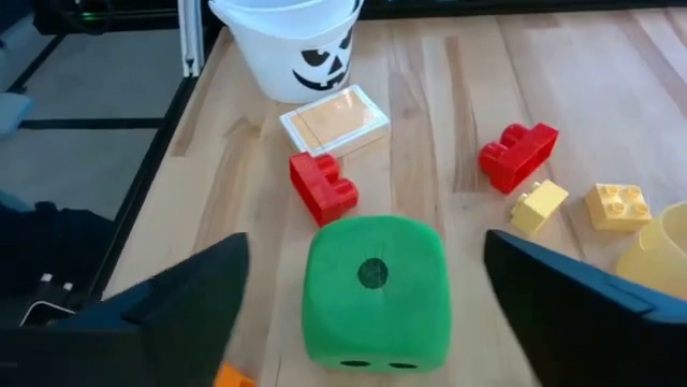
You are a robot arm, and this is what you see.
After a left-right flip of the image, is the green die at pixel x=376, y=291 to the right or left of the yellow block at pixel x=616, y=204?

right

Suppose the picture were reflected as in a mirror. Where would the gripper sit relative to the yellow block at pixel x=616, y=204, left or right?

right

